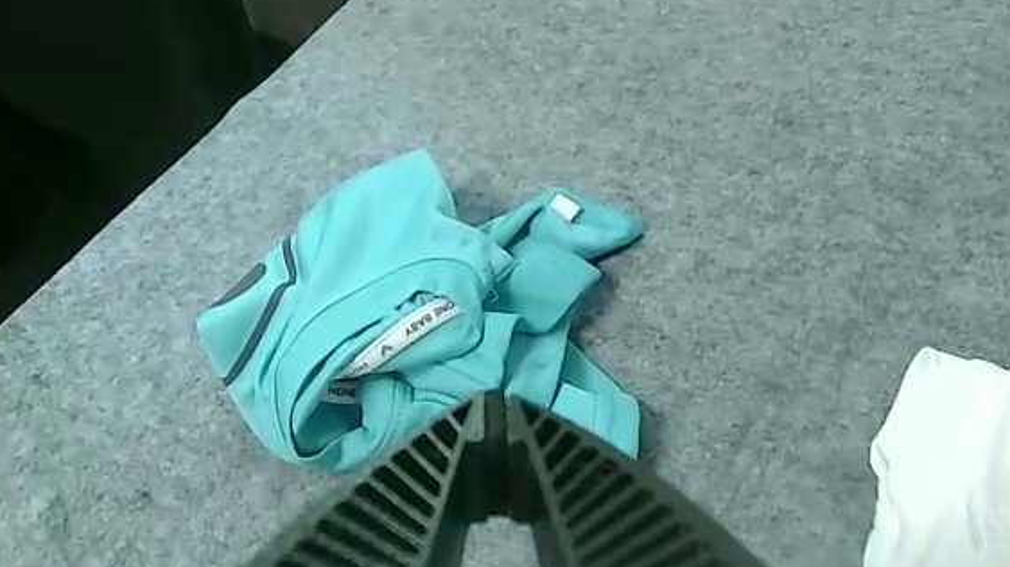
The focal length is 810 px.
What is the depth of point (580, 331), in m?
0.368
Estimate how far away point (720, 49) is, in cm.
45.5
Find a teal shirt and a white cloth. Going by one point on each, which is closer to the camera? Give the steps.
Teal shirt: pixel (390, 311), depth ≈ 33.5 cm
White cloth: pixel (996, 562), depth ≈ 26.9 cm
Comparison: 26.9 < 33.5
Closer: white cloth
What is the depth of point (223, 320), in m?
0.349
